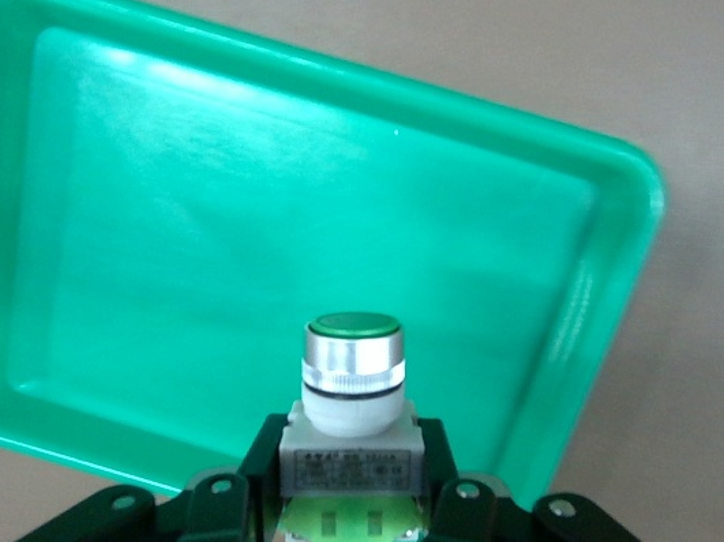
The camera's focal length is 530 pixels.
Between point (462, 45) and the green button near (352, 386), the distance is 188 millimeters.
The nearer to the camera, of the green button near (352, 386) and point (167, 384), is the green button near (352, 386).
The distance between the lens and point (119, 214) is 291 millimeters.
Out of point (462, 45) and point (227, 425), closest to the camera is point (462, 45).
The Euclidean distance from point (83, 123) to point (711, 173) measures 320 millimeters.
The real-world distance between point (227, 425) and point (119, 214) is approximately 135 millimeters.
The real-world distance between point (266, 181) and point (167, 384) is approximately 135 millimeters.
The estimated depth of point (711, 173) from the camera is 252 millimeters.
